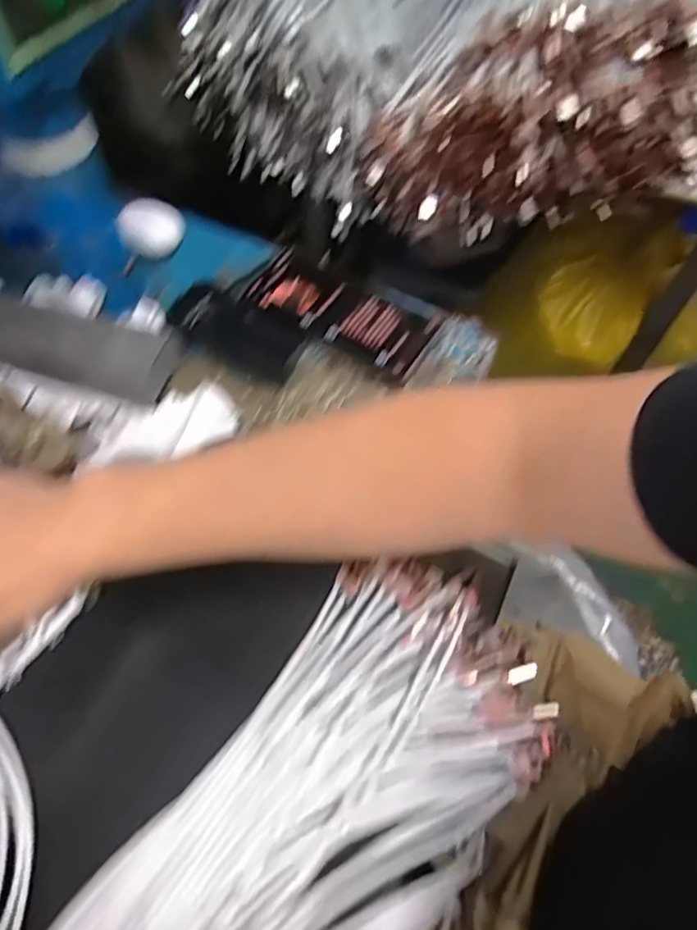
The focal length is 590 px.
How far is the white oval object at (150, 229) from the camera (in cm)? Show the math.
Edge pixels: (116, 227), (185, 227)
Real size ≈ 6.0 cm
Size in the image = 185 − 116 = 69 px
Distance = focal length × real size / size in the image = 590 × 6.0 / 69 = 51.3 cm
